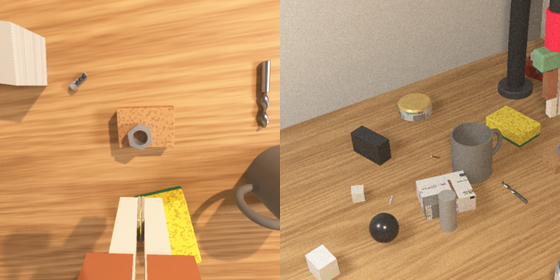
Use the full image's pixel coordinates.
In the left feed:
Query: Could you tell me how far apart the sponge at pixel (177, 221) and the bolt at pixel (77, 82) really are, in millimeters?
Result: The distance is about 215 millimeters.
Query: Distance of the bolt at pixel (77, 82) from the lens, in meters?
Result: The bolt at pixel (77, 82) sits about 0.203 meters away.
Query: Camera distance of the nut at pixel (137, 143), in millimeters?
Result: Maybe 195 millimeters.
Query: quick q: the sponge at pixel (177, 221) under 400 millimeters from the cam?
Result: Yes
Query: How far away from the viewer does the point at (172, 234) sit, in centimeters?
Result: Estimated at 23.0 centimeters.
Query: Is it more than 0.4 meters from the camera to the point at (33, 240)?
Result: No
